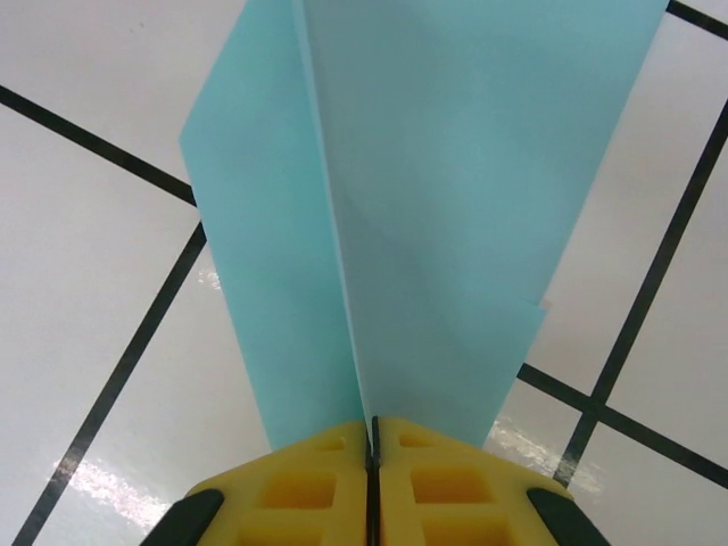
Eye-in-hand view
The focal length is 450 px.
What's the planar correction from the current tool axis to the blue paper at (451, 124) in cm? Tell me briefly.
Just 1.9 cm right and 5.7 cm up.
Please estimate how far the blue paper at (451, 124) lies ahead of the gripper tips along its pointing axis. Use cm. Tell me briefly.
The blue paper at (451, 124): 4.5 cm.
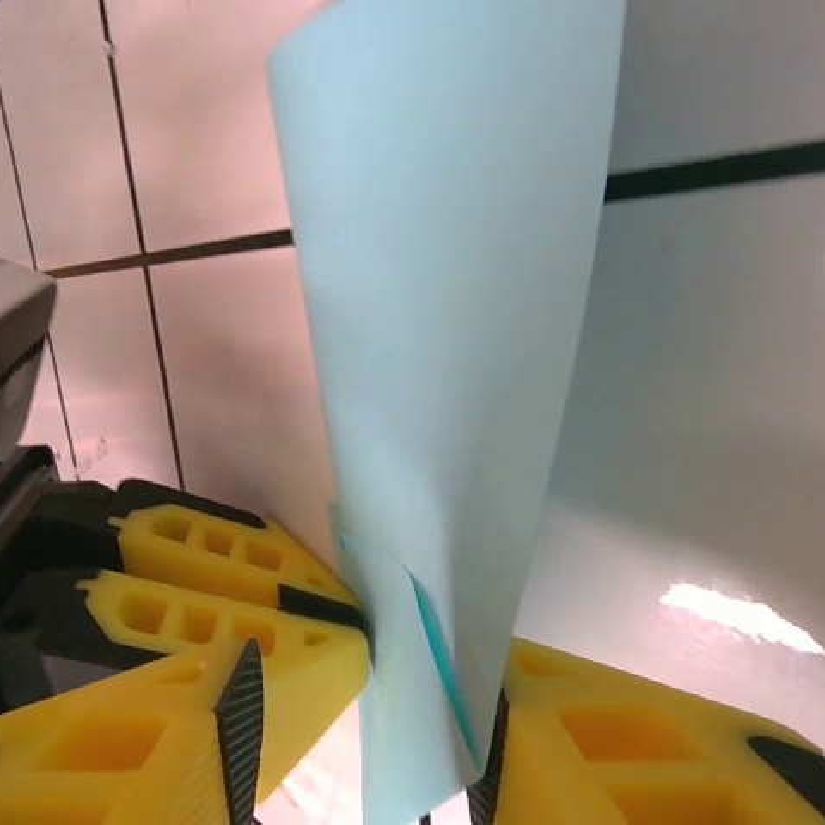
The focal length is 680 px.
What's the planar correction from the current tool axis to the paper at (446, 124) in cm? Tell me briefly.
Just 1.5 cm right and 6.6 cm up.
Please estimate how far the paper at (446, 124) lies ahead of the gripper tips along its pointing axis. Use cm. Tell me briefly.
The paper at (446, 124): 5.8 cm.
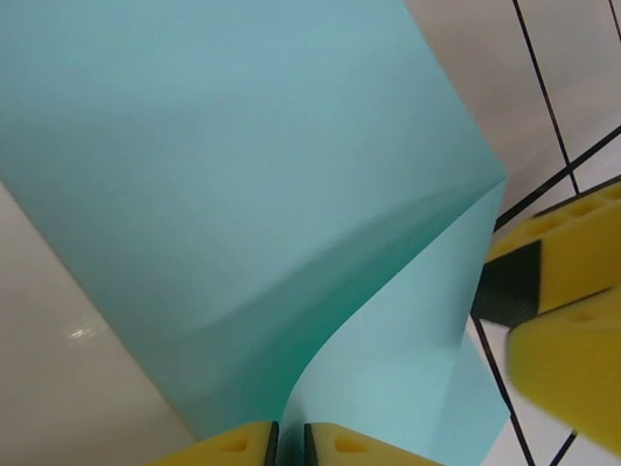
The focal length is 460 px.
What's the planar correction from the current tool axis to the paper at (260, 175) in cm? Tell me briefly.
Just 0.9 cm left and 4.1 cm up.
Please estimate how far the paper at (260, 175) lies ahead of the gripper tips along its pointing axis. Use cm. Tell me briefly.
The paper at (260, 175): 5.4 cm.
